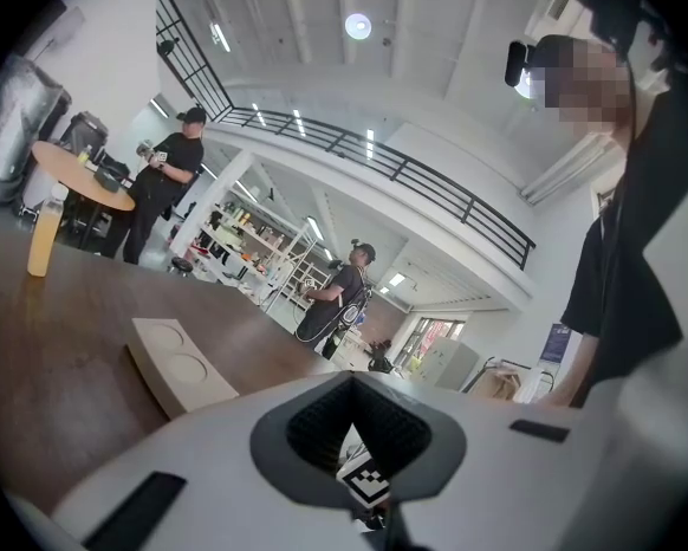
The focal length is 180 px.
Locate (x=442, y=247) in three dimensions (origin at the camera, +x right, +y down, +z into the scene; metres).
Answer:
(1.286, -0.371, 2.146)

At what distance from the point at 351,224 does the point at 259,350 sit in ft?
12.322

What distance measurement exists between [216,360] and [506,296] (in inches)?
120.36

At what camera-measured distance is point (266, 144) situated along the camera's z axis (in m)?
2.705

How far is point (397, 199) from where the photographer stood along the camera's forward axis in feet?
7.321

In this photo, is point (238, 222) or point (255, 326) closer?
point (255, 326)

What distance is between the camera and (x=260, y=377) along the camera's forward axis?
475mm

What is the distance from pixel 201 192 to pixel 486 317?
10357 millimetres

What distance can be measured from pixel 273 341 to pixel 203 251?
301.2cm

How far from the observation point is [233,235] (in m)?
2.578

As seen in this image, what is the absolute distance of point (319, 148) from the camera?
2865 mm

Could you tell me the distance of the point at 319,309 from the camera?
158.4 centimetres

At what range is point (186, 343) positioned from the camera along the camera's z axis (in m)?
0.299

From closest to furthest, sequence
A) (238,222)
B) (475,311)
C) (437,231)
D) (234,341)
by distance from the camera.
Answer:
(234,341) → (437,231) → (238,222) → (475,311)

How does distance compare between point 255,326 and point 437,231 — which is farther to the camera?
point 437,231

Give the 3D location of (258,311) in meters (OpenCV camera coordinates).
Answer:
(-0.498, 0.207, 0.971)

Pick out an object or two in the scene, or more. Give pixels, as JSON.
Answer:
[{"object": "box", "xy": [175, 367]}]

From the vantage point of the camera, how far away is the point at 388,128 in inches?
163.21
